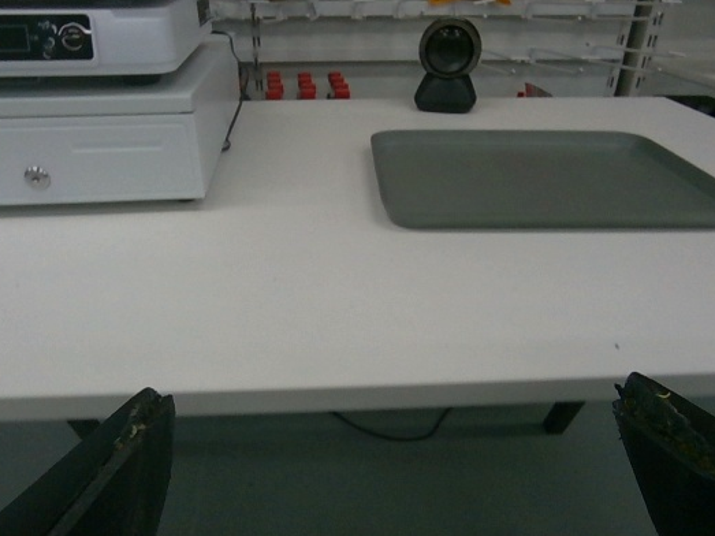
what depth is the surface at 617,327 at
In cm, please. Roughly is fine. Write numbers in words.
Thirty-eight centimetres.
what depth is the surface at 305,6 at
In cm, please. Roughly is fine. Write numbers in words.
One hundred twenty-five centimetres.
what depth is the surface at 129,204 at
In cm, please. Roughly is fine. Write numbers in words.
Fifty-four centimetres.
